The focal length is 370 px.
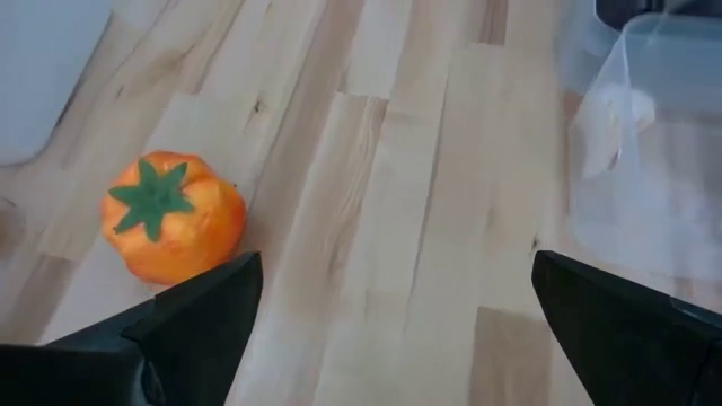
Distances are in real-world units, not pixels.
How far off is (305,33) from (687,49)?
0.929 feet

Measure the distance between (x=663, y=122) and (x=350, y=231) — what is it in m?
0.260

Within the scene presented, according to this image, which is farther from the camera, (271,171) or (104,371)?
(271,171)

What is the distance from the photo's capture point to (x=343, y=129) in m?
0.286

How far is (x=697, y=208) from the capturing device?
255 millimetres

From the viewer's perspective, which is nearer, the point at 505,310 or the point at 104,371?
the point at 104,371

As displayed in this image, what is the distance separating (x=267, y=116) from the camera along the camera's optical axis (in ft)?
0.955

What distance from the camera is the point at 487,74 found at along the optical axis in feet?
1.003

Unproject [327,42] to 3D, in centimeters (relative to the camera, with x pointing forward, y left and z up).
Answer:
(32.3, 3.3, 14.6)

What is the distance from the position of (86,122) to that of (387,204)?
0.252 metres

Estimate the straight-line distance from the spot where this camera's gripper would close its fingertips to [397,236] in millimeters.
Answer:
141

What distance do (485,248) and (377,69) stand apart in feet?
0.568

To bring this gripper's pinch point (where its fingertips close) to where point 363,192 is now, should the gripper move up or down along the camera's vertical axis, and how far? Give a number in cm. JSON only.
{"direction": "up", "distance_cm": 3.0}

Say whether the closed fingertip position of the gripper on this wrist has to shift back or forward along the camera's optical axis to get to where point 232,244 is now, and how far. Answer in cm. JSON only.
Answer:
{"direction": "forward", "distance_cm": 11.0}

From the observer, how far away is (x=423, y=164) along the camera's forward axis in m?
0.272

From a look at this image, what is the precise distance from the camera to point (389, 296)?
23.5 cm

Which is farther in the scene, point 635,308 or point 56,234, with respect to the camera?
point 56,234

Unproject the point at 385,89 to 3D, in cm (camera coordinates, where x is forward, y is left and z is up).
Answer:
(30.1, -1.7, 9.7)

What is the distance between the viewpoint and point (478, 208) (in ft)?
0.847

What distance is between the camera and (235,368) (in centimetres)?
9.1

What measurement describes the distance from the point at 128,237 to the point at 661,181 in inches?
13.85

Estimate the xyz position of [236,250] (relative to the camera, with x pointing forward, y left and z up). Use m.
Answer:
(0.248, 0.087, -0.030)

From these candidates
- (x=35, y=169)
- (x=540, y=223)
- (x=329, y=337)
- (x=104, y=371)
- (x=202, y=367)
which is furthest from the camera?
(x=35, y=169)

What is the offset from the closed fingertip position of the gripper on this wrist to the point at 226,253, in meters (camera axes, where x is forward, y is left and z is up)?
(0.107, 0.092, -0.008)

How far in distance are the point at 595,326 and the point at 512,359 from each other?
0.156 metres

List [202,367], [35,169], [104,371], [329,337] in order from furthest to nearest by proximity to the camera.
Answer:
[35,169] > [329,337] > [202,367] > [104,371]

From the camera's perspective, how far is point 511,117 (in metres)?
0.288
